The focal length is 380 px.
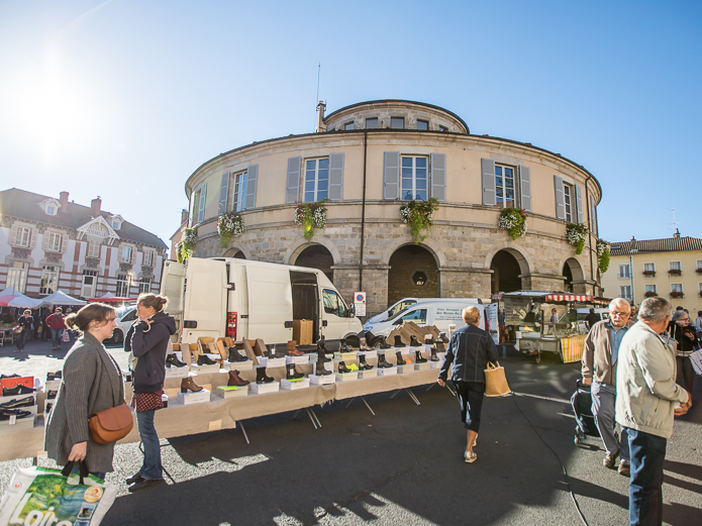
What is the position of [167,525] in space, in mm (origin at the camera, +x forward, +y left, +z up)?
(2879, 1361, -1949)

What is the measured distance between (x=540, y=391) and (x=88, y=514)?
729 cm

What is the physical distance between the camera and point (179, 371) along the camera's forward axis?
4.58m

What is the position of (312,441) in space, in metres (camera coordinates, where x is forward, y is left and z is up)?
(4.58, 0.45, -2.13)

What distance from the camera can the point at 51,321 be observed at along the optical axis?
52.4 feet

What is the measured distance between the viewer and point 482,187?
625 inches

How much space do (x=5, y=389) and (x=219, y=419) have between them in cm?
185

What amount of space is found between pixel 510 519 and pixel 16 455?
3.96 m

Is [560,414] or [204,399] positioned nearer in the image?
[204,399]

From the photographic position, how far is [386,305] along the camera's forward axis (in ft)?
49.1

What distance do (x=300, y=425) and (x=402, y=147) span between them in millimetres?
13237

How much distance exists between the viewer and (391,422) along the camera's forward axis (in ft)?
17.5

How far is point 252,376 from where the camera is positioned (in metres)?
5.12

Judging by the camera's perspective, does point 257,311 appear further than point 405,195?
No

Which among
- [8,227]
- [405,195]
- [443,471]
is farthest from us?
[8,227]

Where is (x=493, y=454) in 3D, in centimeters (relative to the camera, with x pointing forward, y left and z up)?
(426, -161, -216)

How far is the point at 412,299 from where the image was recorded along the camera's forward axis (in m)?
13.4

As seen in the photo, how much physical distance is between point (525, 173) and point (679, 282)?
32.4 m

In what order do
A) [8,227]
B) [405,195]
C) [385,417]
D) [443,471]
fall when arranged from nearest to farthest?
[443,471] < [385,417] < [405,195] < [8,227]

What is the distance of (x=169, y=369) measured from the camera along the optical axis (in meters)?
4.51

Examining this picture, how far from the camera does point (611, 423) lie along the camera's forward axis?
3.99m

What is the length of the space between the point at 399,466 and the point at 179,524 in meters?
2.05

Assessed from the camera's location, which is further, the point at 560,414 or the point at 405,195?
the point at 405,195
